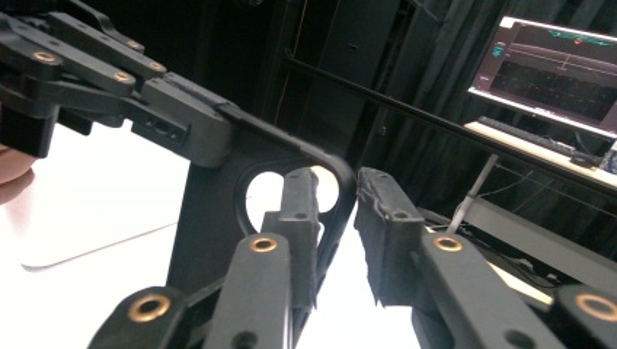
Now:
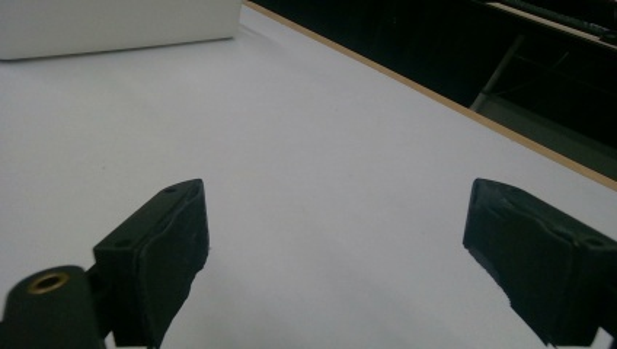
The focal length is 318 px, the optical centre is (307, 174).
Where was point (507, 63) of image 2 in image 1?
[488, 170]
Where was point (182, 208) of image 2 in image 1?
on the gripper
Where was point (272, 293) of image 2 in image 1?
out of view
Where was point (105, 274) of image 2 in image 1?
on the gripper
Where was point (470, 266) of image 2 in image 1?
out of view
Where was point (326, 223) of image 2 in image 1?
out of view
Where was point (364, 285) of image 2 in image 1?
out of view
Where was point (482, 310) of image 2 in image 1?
out of view
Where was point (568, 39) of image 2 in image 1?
[545, 165]
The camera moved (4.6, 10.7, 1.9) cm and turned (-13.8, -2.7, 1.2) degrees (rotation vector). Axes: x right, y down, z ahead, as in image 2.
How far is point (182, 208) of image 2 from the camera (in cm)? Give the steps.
In image 1: it moves with the camera, so can't triangulate
Estimated depth ≈ 7.5 cm
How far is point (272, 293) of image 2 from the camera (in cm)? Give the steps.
In image 1: out of view, so can't triangulate
Estimated depth ≈ 16.2 cm
